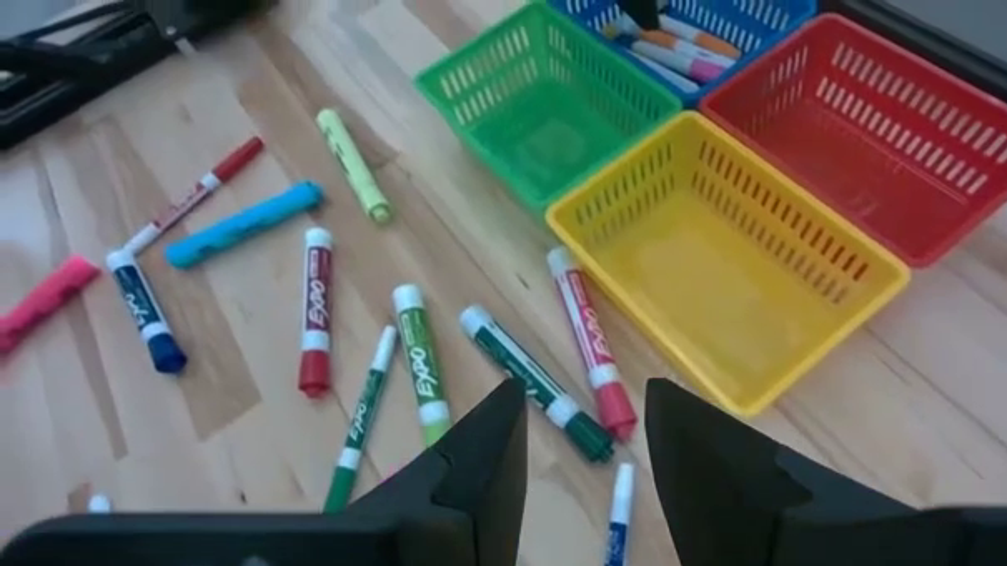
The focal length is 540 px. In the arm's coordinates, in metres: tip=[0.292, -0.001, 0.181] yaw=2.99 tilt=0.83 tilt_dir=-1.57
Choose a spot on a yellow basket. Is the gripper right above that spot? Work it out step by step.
Yellow basket: pixel (716, 268)
Going straight down, the gripper lands at: (614, 501)
Gap right in the picture ≈ 0.070 m
Gap up in the picture ≈ 0.133 m
Picture right, in the arm's axes = (cos(yaw), sin(yaw)) = (cos(2.99), sin(2.99)) = (-0.989, 0.151)
Picture up, in the arm's axes = (-sin(yaw), cos(yaw)) = (-0.151, -0.989)
Move = gap right × picture right + gap up × picture up = 0.070 × (-0.989, 0.151) + 0.133 × (-0.151, -0.989) = (-0.089, -0.121) m
New position = tip + move = (0.292, -0.001) + (-0.089, -0.121) = (0.203, -0.122) m
Distance to move = √((-0.089)² + (-0.121)²) = 0.150 m
Lined up (within 0.02 m)? 0.150 ≥ 0.02, so no
